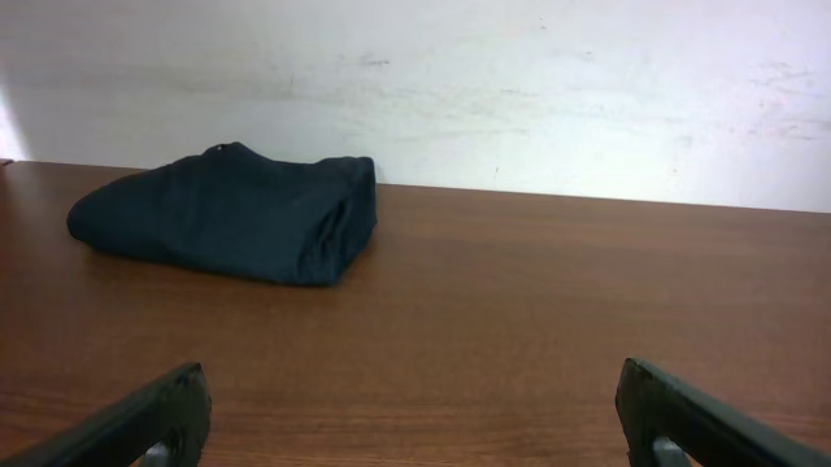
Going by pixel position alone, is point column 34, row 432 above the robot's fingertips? No.
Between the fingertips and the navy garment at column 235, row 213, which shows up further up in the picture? In the picture, the navy garment at column 235, row 213 appears further up.
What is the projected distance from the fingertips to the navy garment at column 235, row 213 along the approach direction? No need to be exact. Around 0.32 m to go.
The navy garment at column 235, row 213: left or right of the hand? For the navy garment at column 235, row 213, it's left.
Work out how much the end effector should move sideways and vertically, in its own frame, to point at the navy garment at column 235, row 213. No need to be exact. It's 0.18 m to the left and 0.09 m down in the gripper's frame.
